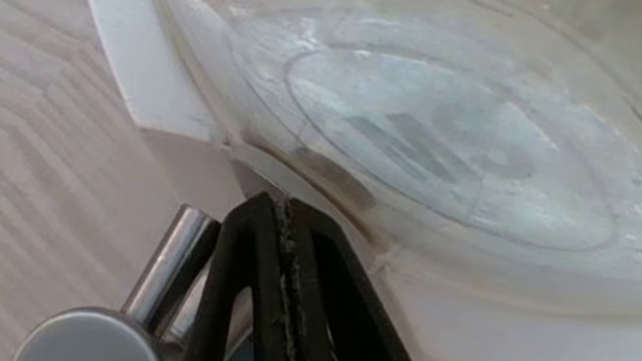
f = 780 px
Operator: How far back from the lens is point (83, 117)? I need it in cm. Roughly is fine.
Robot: 39 centimeters
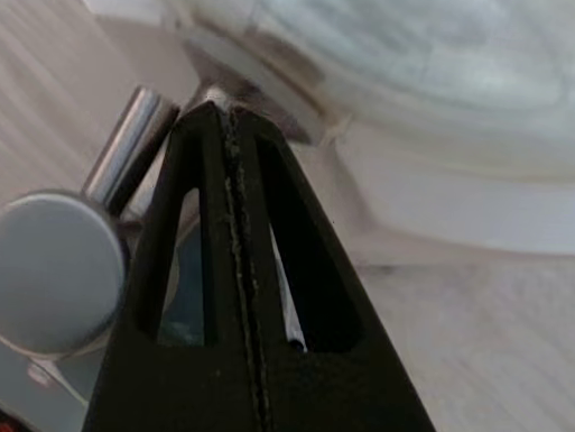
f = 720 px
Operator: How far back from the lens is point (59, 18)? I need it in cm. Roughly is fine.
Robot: 37 centimeters
